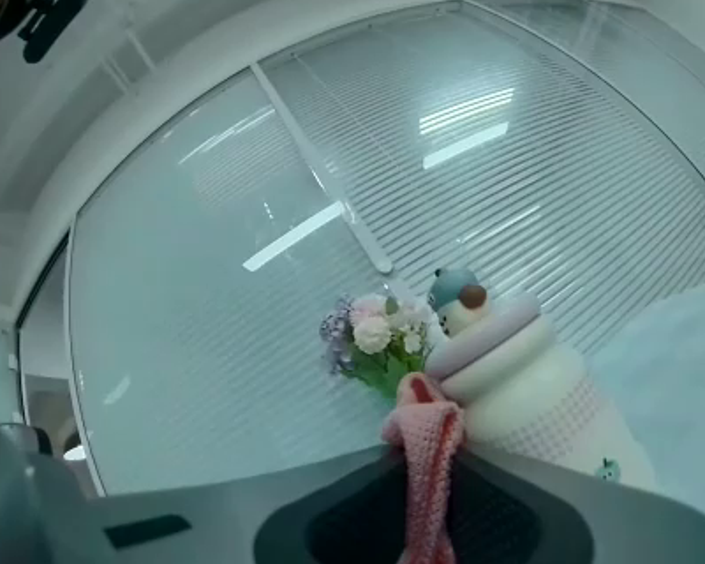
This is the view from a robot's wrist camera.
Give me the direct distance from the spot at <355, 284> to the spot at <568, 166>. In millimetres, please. About 631 millimetres, straight-line.
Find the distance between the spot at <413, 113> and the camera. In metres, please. It's about 0.71 metres away.
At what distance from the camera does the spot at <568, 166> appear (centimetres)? The spot at <568, 166> sits about 52 centimetres away.
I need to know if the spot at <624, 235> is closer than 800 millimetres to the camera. Yep.
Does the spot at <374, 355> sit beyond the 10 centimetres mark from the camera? Yep.
